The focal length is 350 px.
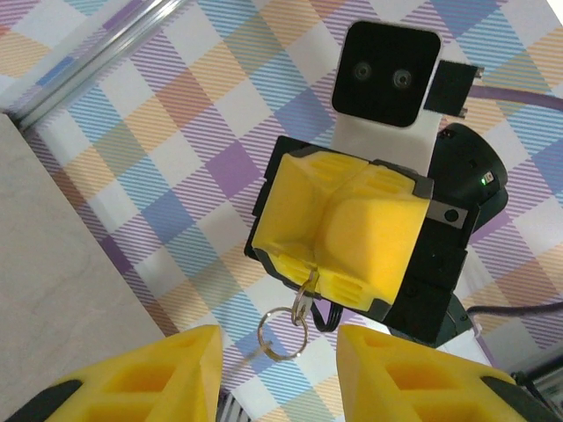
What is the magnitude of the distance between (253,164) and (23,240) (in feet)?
1.363

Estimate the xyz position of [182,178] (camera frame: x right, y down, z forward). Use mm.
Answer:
(-198, -70, 728)

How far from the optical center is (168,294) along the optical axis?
0.760 metres

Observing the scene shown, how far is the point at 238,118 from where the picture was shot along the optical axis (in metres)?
0.703

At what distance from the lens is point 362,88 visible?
16.7 centimetres

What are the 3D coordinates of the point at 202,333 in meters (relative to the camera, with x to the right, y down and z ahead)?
(-0.018, 0.030, 0.084)

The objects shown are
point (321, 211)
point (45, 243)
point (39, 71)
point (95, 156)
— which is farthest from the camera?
point (95, 156)

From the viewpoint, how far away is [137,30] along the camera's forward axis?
0.677 m

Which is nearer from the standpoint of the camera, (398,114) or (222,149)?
(398,114)

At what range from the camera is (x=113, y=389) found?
64 millimetres

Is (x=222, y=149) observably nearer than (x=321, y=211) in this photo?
No

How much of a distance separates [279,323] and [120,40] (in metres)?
0.666

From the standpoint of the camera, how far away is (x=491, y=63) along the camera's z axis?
639 mm

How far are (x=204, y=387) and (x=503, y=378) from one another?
5.9 cm

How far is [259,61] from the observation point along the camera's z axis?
0.685 meters

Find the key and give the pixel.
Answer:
[301, 308]

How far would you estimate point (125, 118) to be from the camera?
2.375ft

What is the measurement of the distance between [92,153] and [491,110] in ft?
2.623
